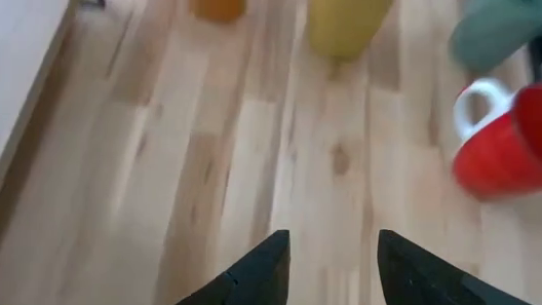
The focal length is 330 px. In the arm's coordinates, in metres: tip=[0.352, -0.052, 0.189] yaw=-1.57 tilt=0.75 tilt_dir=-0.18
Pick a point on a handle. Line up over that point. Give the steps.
Handle: at (487, 86)
Where the gripper would land: (283, 294)
Offset right in the image ≈ 0.171 m
Offset up in the image ≈ 0.174 m
Image right, in the arm's axes = (cos(yaw), sin(yaw)) = (cos(-1.57), sin(-1.57)) = (0.001, -1.000)
Image up, in the arm's axes = (-sin(yaw), cos(yaw)) = (1.000, 0.001)
Move = offset right × image right + offset up × image up = 0.171 × (0.001, -1.000) + 0.174 × (1.000, 0.001) = (0.174, -0.171) m
New position = tip + move = (0.352, -0.052) + (0.174, -0.171) = (0.526, -0.223) m
Distance to move = √(0.174² + (-0.171)²) = 0.244 m
Lined up already (within 0.02 m)? 0.244 ≥ 0.02, so no
